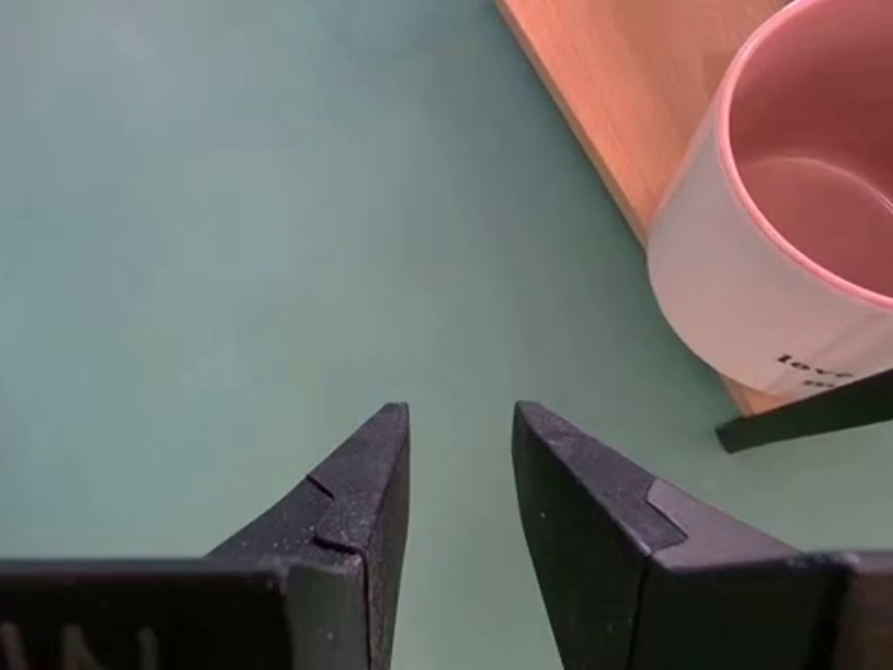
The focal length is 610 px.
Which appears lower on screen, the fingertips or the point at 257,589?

The point at 257,589.

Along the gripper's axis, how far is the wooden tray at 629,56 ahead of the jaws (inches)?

8.0 in.

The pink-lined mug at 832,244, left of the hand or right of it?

Right.

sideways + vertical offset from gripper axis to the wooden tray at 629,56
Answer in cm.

8.5 cm to the right / 7.7 cm up.

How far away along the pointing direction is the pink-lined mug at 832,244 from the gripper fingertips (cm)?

11.7 cm.

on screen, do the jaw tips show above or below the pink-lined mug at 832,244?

Below.

